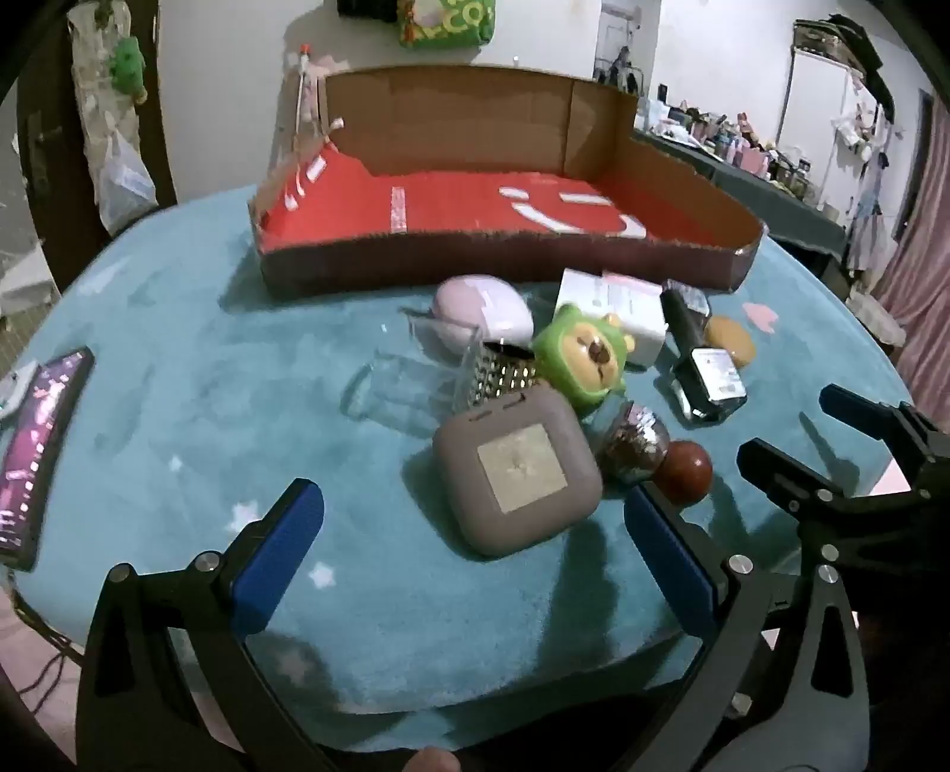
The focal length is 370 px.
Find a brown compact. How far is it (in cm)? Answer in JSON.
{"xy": [516, 459], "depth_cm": 11.0}
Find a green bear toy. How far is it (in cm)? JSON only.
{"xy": [582, 352], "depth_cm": 13.8}
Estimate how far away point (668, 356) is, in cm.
18.5
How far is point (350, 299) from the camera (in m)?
0.205
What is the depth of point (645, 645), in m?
0.086
